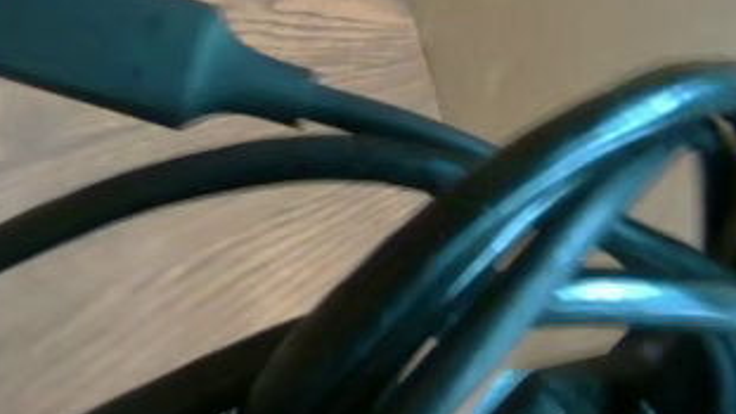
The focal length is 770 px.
distance camera the point at (346, 195)
[inches] Answer in JSON.
Answer:
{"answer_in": 26.2}
Note to self: check how much farther the point at (140, 143) is from the camera than the point at (630, 363). [inches] Answer in JSON.
Answer:
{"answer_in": 14.2}
How far back from the lens is the point at (287, 218), in inches? Answer in JSON.
Answer:
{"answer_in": 23.3}
what is distance between the point at (498, 330) and the point at (237, 372)
[inches] Answer in JSON.
Answer:
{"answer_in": 1.2}
Which is closer: the point at (197, 294), the point at (237, 372)? Answer in JSON.
Answer:
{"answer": "point at (237, 372)"}
How far is the point at (140, 143) to the point at (630, 363), in inches? Answer in JSON.
Answer:
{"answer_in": 16.1}
Camera distance of the point at (498, 330), in inches? Answer in JSON.
Answer:
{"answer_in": 3.3}
Give me the direct distance from the point at (346, 195) to the point at (197, 294). [inches] Answer in JSON.
Answer:
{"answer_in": 8.0}
